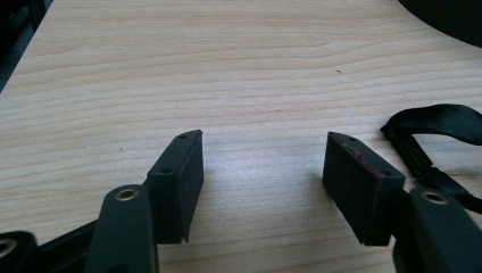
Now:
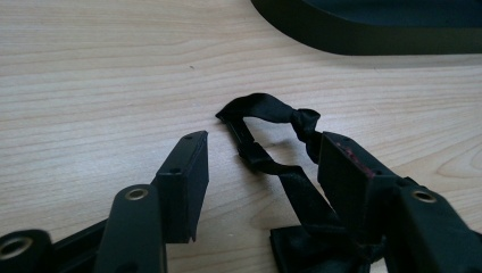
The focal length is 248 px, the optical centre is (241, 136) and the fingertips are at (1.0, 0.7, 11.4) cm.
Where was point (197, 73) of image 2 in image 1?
[345, 78]
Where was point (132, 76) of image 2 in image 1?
[275, 79]
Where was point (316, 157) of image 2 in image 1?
out of view
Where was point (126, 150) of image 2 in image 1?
[278, 162]
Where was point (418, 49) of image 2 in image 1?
out of view
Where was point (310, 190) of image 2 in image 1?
out of view
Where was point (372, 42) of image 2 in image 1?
out of view
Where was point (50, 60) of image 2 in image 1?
[196, 61]
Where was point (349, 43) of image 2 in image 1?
out of view
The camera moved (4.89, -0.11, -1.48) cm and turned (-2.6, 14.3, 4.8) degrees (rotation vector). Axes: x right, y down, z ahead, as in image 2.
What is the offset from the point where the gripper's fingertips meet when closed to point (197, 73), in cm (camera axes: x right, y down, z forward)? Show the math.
In image 1: (345, 78)
Lens distortion: small
Without the rotation = (345, 78) rotated by (2.6, -14.3, -4.8) degrees = (273, 65)
Shift in x = 273 - 197 = 76 px
Pixels from centre = 273 - 241 = 32 px
Depth = (focal length × move right - pixels from centre × move ahead) / shift = (248 × 4.89 - 32 × (-1.48)) / 76 = (1212.72 - (-47.36)) / 76 = 1260.08 / 76 = 16.6 cm
Right of the camera = (x - centre x) × depth / focal length = (197 - 241) × 16.6 / 248 = -2.9 cm
Down from the camera = (y - centre y) × depth / focal length = (73 - 136) × 16.6 / 248 = -4.2 cm
From the fingertips = (right, down, depth) - fingertips = (-2.9, -4.2, 16.6) - (1.0, 0.7, 11.4) = (-3.9, -4.9, 5.2) cm
Between the fingers? no
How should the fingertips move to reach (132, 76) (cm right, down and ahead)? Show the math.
In image 1: (275, 79)
Lens distortion: small
Without the rotation = (275, 79) rotated by (2.6, -14.3, -4.8) degrees = (207, 67)
Shift in x = 207 - 132 = 75 px
Pixels from centre = 207 - 241 = -34 px
Depth = (focal length × move right - pixels from centre × move ahead) / shift = (248 × 4.89 - (-34) × (-1.48)) / 75 = (1212.72 - 50.32) / 75 = 1162.4 / 75 = 15.5 cm
Right of the camera = (x - centre x) × depth / focal length = (132 - 241) × 15.5 / 248 = -6.8 cm
Down from the camera = (y - centre y) × depth / focal length = (76 - 136) × 15.5 / 248 = -3.8 cm
From the fingertips = (right, down, depth) - fingertips = (-6.8, -3.8, 15.5) - (1.0, 0.7, 11.4) = (-7.8, -4.5, 4.1) cm
Between the fingers? no
